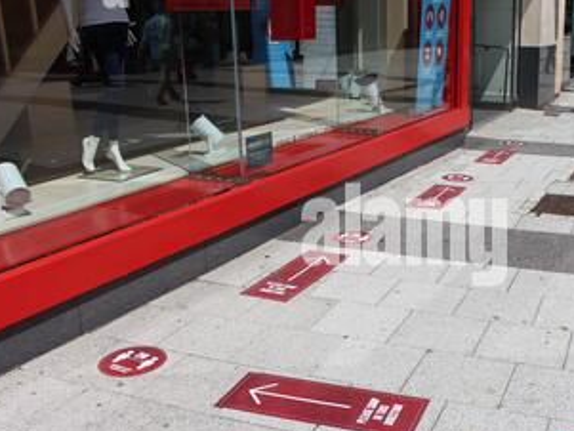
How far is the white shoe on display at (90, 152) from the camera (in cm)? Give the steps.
Opposite edges: (92, 135), (87, 173)
Physical size ≈ 29.9 cm
Size in pixels = √((92 - 87)² + (173 - 135)²) = 38 px
Focal length ≈ 780 px
Distance = focal length × physical size / size in pixels = 780 × 29.9 / 38 = 613.7 cm
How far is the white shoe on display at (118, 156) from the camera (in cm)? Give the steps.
Opposite edges: (110, 141), (127, 174)
Physical size ≈ 29.1 cm
Size in pixels = √((127 - 110)² + (174 - 141)²) = 37 px
Distance = focal length × physical size / size in pixels = 780 × 29.1 / 37 = 613.5 cm
